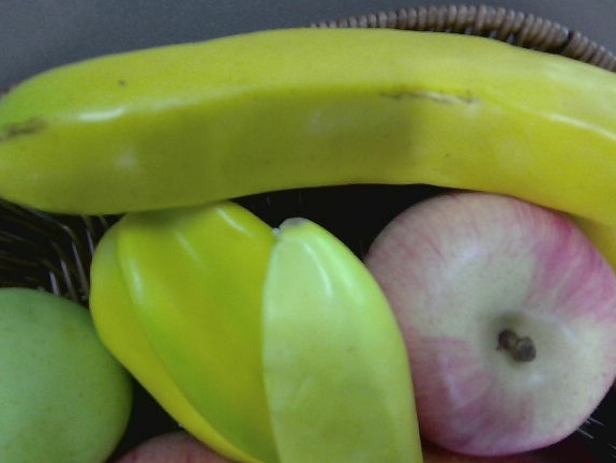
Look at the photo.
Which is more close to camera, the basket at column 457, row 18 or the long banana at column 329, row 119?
The long banana
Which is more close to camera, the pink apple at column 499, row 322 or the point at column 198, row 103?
The point at column 198, row 103
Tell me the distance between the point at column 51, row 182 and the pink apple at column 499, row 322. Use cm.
Around 11.8 cm
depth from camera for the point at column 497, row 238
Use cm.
Around 13.1 cm
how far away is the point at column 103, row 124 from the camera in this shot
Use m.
Around 0.110 m
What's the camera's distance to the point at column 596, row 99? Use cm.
Around 11.9 cm
